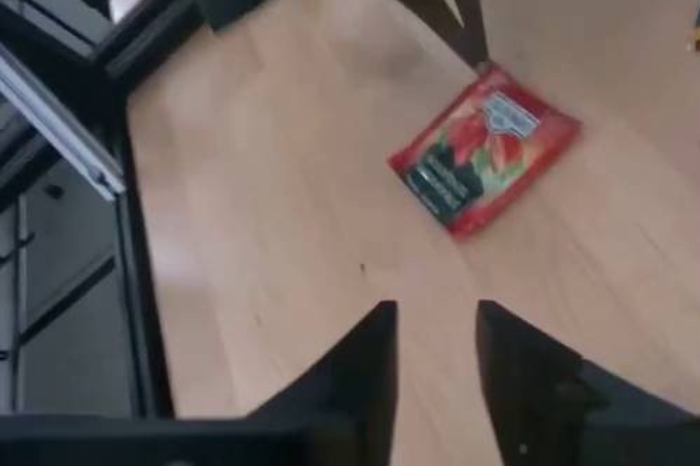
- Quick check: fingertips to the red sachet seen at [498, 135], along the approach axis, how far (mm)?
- 130 mm along the approach axis.
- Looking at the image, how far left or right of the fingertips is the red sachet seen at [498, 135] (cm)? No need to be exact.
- About 4 cm right, I think.
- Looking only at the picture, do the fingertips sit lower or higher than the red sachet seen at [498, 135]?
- In the picture, the fingertips appear lower than the red sachet seen at [498, 135].
